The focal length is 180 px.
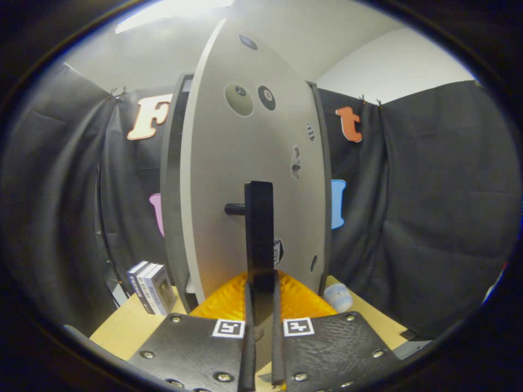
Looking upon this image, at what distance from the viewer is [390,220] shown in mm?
1038

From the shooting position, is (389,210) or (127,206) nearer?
(127,206)

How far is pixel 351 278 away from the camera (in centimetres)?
112.8

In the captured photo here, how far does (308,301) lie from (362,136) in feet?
4.355

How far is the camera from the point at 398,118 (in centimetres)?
92.9

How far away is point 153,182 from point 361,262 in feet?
4.943

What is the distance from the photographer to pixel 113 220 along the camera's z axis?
0.730 m

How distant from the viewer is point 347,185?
42.26 inches

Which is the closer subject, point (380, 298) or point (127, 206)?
point (127, 206)

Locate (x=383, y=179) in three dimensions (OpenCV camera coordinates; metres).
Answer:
(0.885, -0.150, 1.084)

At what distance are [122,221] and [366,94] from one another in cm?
232.4

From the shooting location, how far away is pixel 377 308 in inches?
38.05

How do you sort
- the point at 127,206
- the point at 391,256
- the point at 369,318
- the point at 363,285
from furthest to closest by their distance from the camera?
the point at 363,285
the point at 391,256
the point at 127,206
the point at 369,318

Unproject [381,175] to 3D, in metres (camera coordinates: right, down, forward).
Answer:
(0.877, -0.182, 1.085)

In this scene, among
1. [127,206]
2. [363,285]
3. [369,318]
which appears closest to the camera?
[369,318]

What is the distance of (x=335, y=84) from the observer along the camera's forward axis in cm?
176.2

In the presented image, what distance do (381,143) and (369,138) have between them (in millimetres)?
118

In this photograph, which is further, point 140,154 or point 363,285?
point 363,285

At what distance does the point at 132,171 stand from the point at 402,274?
1842 millimetres

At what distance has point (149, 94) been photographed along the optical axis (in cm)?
76.6

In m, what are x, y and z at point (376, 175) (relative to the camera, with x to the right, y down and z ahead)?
(0.800, -0.173, 1.062)

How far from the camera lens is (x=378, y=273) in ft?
3.517

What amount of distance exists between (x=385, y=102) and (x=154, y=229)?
6.621 ft
